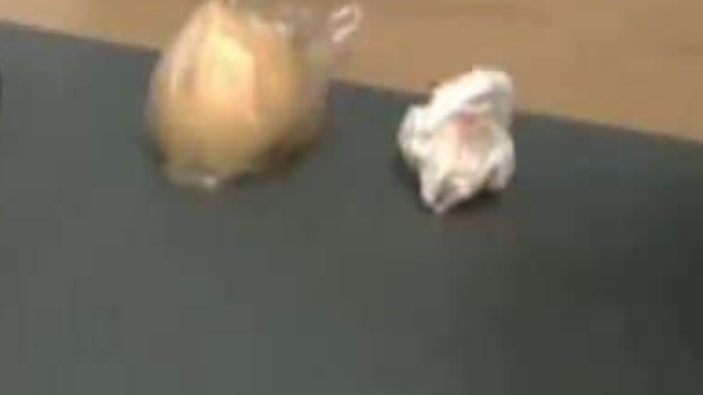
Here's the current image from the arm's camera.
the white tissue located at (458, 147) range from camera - 41 cm.
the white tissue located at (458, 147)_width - 5 cm.
